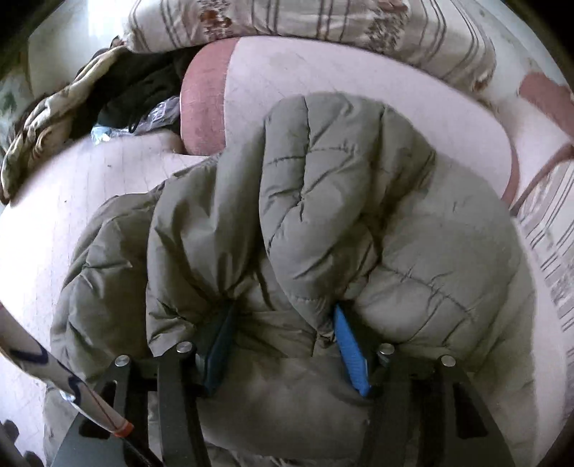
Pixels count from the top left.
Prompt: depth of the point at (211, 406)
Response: 7 centimeters.

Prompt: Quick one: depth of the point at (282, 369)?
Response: 9 centimeters.

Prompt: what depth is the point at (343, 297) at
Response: 11 centimeters.

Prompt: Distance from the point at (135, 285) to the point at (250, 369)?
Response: 7 centimeters.

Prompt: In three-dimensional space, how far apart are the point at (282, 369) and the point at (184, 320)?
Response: 5 centimeters.

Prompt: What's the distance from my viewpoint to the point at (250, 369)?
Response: 9 centimeters.

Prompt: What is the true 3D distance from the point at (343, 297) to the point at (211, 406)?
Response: 8 centimeters.

